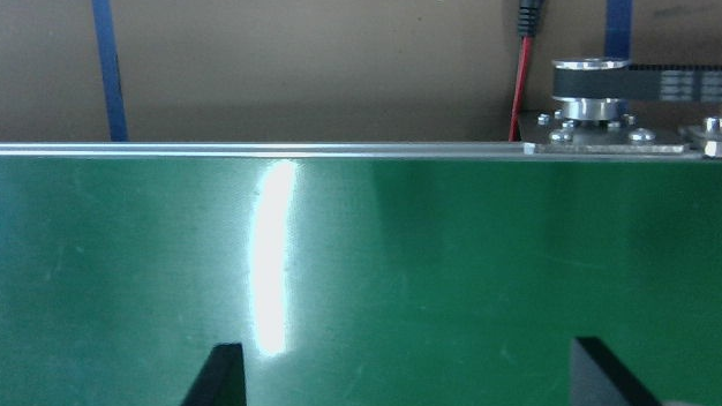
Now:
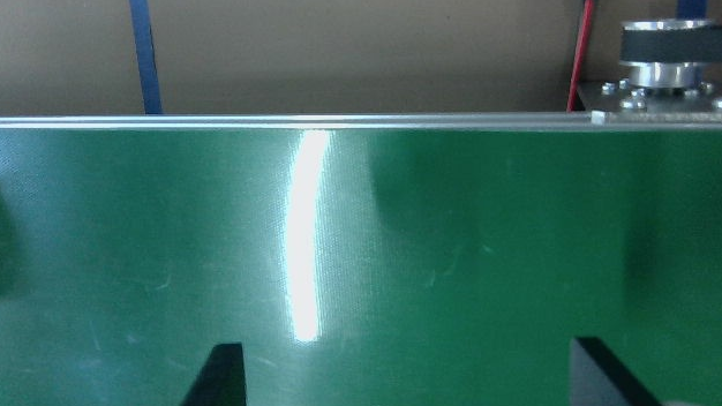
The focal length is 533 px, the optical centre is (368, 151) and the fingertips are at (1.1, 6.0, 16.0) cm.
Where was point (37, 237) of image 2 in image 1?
[7, 254]
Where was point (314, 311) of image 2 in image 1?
[287, 317]
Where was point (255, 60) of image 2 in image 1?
[221, 88]
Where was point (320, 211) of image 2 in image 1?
[290, 229]
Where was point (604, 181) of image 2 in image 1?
[538, 203]
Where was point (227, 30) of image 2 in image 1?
[192, 60]
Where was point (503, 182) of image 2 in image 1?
[451, 205]
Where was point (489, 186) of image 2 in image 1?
[440, 208]
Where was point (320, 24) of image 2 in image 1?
[282, 56]
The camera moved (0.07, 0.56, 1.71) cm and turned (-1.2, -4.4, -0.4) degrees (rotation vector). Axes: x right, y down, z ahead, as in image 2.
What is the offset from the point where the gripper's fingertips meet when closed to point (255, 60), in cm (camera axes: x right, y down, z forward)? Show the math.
Same point in image 1: (221, 88)
Lens distortion: small
Corrected for the turn = (221, 88) rotated by (1.2, 4.4, 0.4) degrees = (264, 77)
Disparity in y = 77 - 60 = 17 px
Pixels from centre = 77 - 151 = -74 px
Depth = (focal length × move down - pixels from centre × move ahead) / disparity = (533 × 0.56 - (-74) × 1.71) / 17 = (298.48 - (-126.54)) / 17 = 425.02 / 17 = 25.0 cm
Right of the camera = (x - centre x) × depth / focal length = (255 - 368) × 25.0 / 533 = -5.3 cm
Down from the camera = (y - centre y) × depth / focal length = (60 - 151) × 25.0 / 533 = -4.3 cm
Offset = (right, down, depth) - fingertips = (-5.3, -4.3, 25.0) - (1.1, 6.0, 16.0) = (-6.4, -10.3, 9.0) cm
Is that point where the fingertips would close? no
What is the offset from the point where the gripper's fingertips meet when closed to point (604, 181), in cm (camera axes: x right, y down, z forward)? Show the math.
Same point in image 1: (538, 203)
Lens distortion: small
Corrected for the turn = (538, 203) rotated by (1.2, 4.4, 0.4) degrees = (584, 194)
Disparity in x = 584 - 604 = -20 px
Pixels from centre = 584 - 368 = 216 px
Depth = (focal length × move right - pixels from centre × move ahead) / disparity = (533 × 0.07 - 216 × 1.71) / (-20) = (37.31 - 369.36) / (-20) = -332.05 / (-20) = 16.6 cm
Right of the camera = (x - centre x) × depth / focal length = (604 - 368) × 16.6 / 533 = 7.4 cm
Down from the camera = (y - centre y) × depth / focal length = (181 - 151) × 16.6 / 533 = 0.9 cm
Offset = (right, down, depth) - fingertips = (7.4, 0.9, 16.6) - (1.1, 6.0, 16.0) = (6.3, -5.1, 0.6) cm
Is that point where the fingertips would close? no
